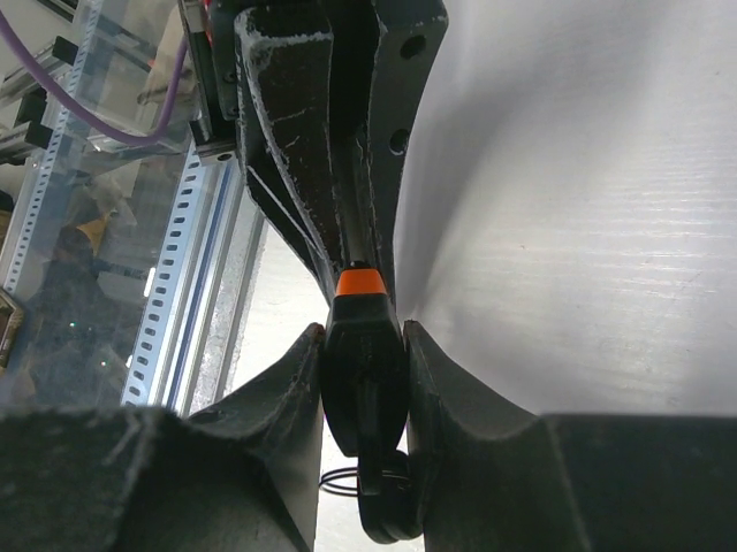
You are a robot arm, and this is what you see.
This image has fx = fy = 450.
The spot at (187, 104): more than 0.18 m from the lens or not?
Yep

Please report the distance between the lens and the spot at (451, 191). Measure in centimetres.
20.5 cm.

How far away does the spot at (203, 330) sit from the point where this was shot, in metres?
I'd estimate 0.300 m.

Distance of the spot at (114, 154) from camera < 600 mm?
Yep

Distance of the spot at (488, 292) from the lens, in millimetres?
It's about 184 mm away.

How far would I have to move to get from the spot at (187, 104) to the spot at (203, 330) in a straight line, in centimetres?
Straight line: 21.5 cm.

